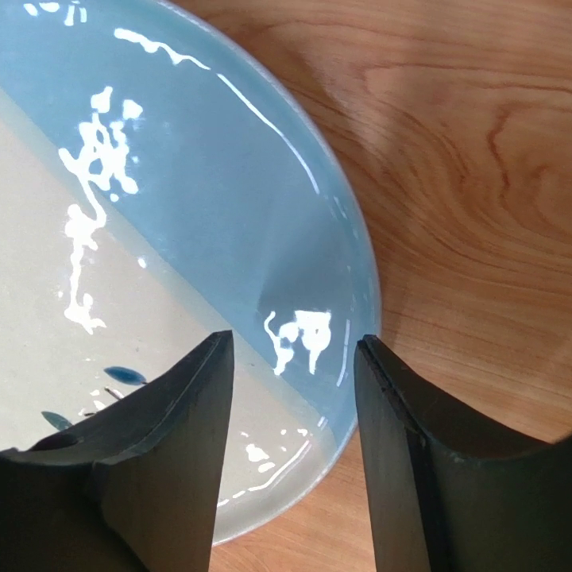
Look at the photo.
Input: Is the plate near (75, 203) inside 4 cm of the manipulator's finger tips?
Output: Nope.
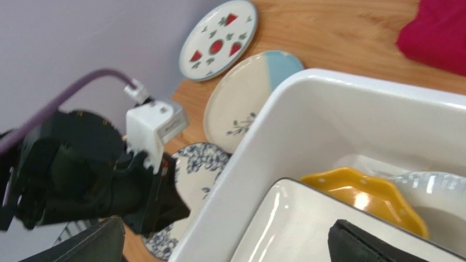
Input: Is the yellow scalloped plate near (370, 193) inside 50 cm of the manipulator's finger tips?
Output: Yep.
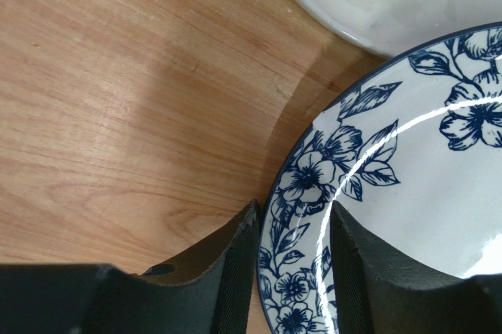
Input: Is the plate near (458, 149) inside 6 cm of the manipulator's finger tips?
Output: Nope.
